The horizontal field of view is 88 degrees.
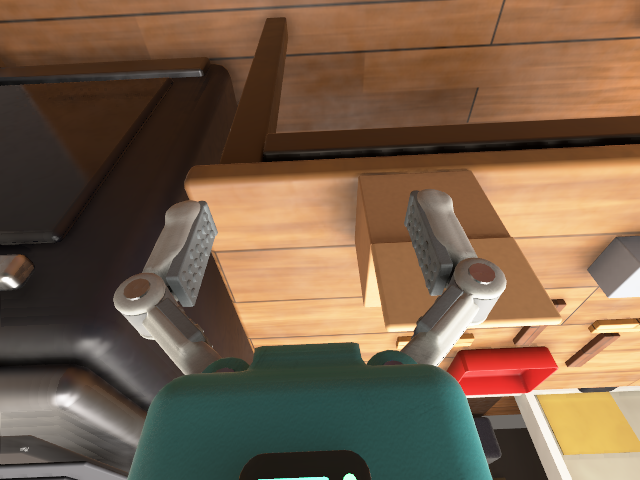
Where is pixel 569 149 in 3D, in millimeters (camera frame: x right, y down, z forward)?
(277, -101, 366)

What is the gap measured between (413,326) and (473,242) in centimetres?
9.8

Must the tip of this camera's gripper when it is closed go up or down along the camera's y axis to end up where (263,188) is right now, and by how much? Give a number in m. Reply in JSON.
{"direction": "up", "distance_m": 0.045}

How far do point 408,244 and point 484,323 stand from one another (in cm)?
8.2

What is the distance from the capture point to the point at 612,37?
962mm

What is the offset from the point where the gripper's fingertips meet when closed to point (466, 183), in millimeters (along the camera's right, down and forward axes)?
(151, -46, 211)

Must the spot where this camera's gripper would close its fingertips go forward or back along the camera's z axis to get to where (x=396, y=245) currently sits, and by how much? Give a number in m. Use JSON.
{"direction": "forward", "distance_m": 0.153}

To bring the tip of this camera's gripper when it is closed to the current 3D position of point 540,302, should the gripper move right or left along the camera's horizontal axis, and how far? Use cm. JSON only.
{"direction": "right", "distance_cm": 15.8}

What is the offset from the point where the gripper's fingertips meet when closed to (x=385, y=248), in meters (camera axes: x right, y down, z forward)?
(0.058, 0.018, 0.151)

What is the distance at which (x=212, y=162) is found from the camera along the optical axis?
0.77m

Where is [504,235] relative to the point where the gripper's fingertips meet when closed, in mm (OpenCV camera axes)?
(161, 7, 160)

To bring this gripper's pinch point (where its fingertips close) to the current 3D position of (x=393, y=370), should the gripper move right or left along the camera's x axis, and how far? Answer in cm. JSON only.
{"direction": "right", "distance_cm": 1.7}

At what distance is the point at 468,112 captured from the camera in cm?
111.6

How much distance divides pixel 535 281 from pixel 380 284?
0.11m

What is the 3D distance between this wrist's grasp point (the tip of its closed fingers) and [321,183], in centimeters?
24.0

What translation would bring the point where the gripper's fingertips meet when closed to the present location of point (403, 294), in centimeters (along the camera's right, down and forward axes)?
(6.5, 5.0, 12.0)

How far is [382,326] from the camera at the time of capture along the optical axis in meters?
0.58

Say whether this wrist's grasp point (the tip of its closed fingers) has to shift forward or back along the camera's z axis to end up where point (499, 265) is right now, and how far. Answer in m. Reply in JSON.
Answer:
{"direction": "forward", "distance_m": 0.135}

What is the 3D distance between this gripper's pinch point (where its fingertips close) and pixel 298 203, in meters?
0.26

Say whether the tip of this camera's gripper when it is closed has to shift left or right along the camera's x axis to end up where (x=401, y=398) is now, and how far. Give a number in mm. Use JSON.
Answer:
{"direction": "right", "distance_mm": 17}
